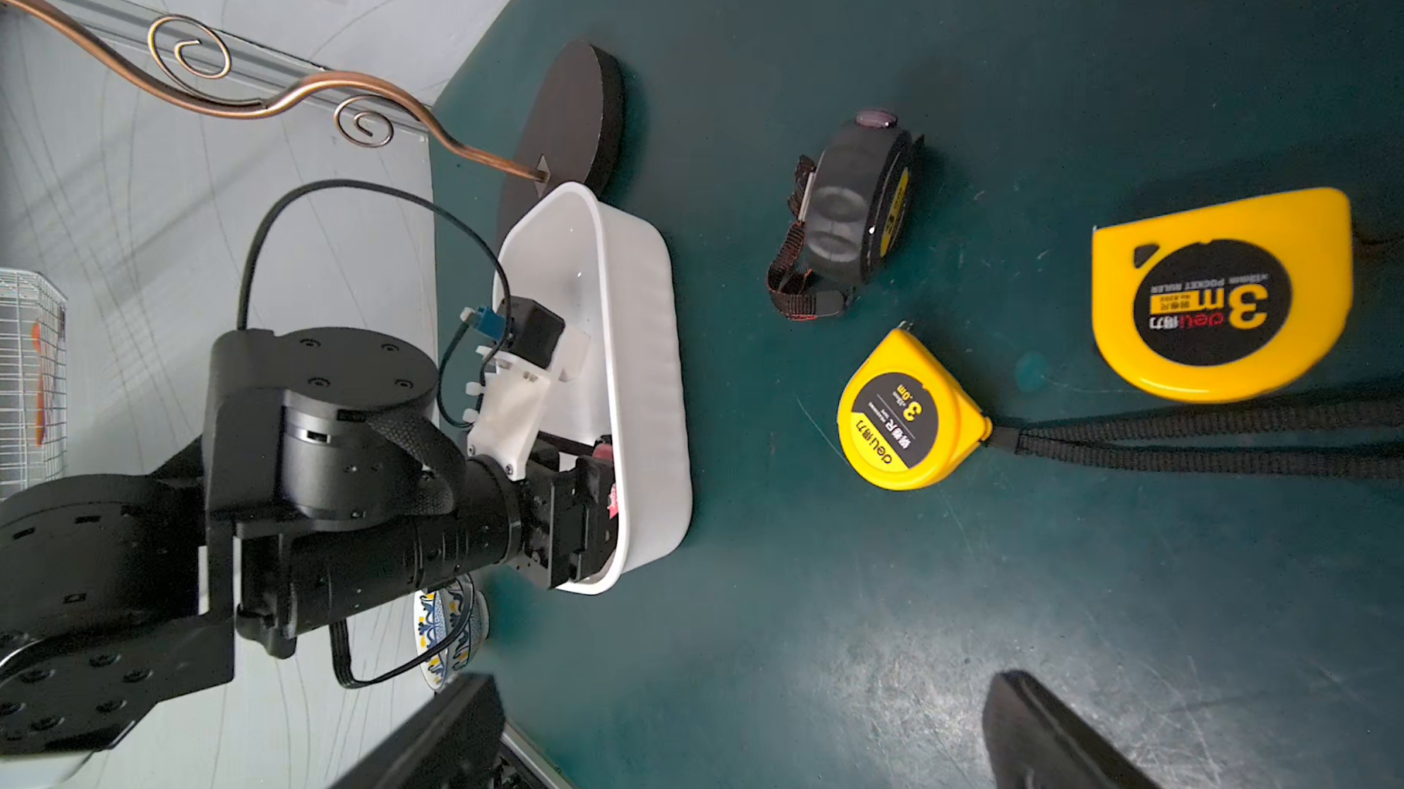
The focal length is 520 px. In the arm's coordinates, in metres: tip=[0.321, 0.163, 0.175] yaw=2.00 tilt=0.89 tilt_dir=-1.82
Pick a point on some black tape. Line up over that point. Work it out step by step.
Black tape: at (854, 200)
Going straight down, the gripper lands at: (1012, 563)
Error right in the picture ≈ -0.036 m
Error up in the picture ≈ 0.133 m
Picture right, in the arm's axes = (cos(yaw), sin(yaw)) = (cos(2.00), sin(2.00)) = (-0.416, 0.909)
Picture up, in the arm's axes = (-sin(yaw), cos(yaw)) = (-0.909, -0.416)
Move = error right · picture right + error up · picture up = -0.036 · (-0.416, 0.909) + 0.133 · (-0.909, -0.416) = (-0.106, -0.088) m
Goal = tip + move = (0.321, 0.163) + (-0.106, -0.088) = (0.215, 0.075) m
Length of the move = √((-0.106)² + (-0.088)²) = 0.138 m
Lined up before the move (within 0.02 m)? 0.138 ≥ 0.02, so no
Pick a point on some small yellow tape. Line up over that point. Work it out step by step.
Small yellow tape: at (909, 411)
Going straight down, the gripper lands at: (1012, 563)
Error right in the picture ≈ -0.032 m
Error up in the picture ≈ 0.058 m
Picture right, in the arm's axes = (cos(yaw), sin(yaw)) = (cos(2.00), sin(2.00)) = (-0.416, 0.909)
Picture up, in the arm's axes = (-sin(yaw), cos(yaw)) = (-0.909, -0.416)
Move = error right · picture right + error up · picture up = -0.032 · (-0.416, 0.909) + 0.058 · (-0.909, -0.416) = (-0.039, -0.053) m
Goal = tip + move = (0.321, 0.163) + (-0.039, -0.053) = (0.282, 0.110) m
Length of the move = √((-0.039)² + (-0.053)²) = 0.066 m
Lined up before the move (within 0.02 m)? 0.066 ≥ 0.02, so no
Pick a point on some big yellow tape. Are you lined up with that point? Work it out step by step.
Big yellow tape: at (1223, 296)
Going straight down, the gripper lands at: (1012, 563)
Error right in the picture ≈ 0.066 m
Error up in the picture ≈ 0.086 m
Picture right, in the arm's axes = (cos(yaw), sin(yaw)) = (cos(2.00), sin(2.00)) = (-0.416, 0.909)
Picture up, in the arm's axes = (-sin(yaw), cos(yaw)) = (-0.909, -0.416)
Move = error right · picture right + error up · picture up = 0.066 · (-0.416, 0.909) + 0.086 · (-0.909, -0.416) = (-0.106, 0.024) m
Goal = tip + move = (0.321, 0.163) + (-0.106, 0.024) = (0.215, 0.187) m
Length of the move = √((-0.106)² + 0.024²) = 0.109 m
Lined up (within 0.02 m)? 0.109 ≥ 0.02, so no
